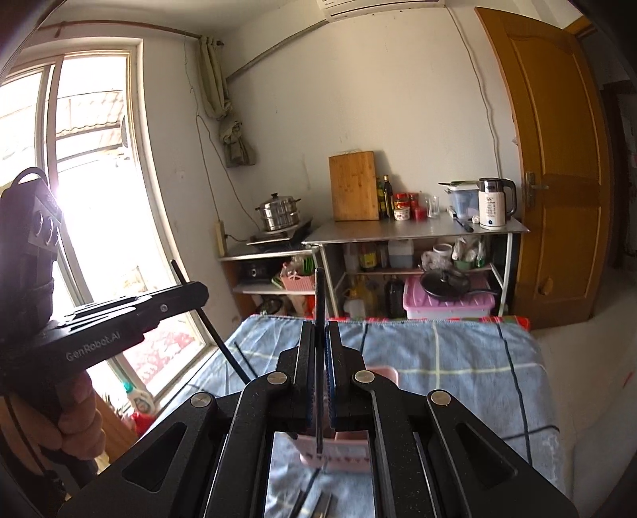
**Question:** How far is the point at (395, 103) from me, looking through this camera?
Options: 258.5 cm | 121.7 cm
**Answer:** 121.7 cm

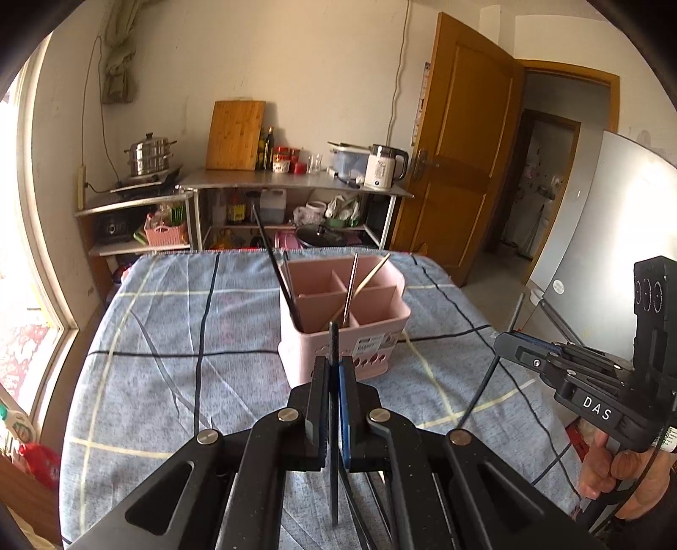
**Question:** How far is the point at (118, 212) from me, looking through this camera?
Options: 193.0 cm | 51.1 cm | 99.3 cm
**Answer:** 99.3 cm

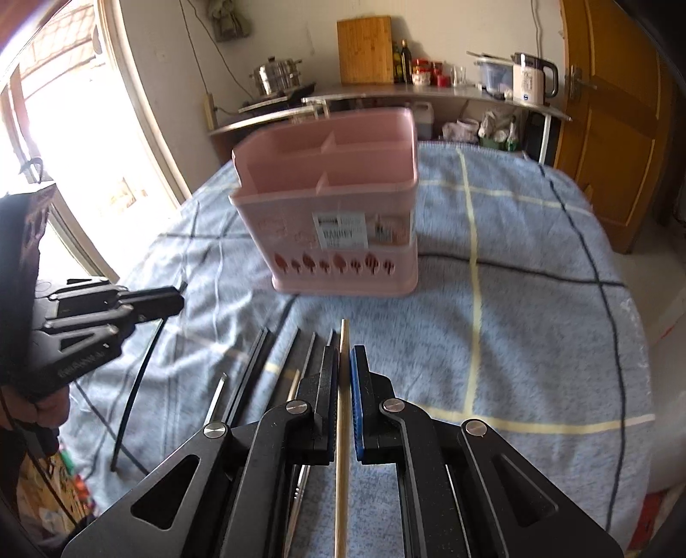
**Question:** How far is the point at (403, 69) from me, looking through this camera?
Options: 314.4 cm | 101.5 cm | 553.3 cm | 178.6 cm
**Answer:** 101.5 cm

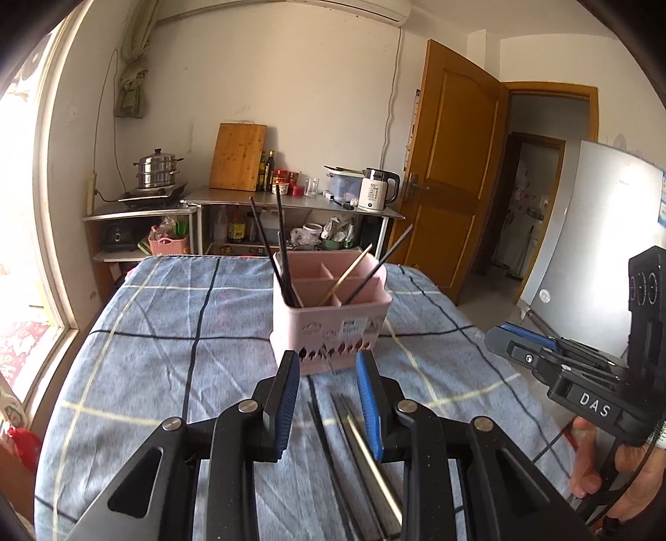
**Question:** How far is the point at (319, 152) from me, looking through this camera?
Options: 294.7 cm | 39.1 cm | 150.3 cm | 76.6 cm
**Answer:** 150.3 cm

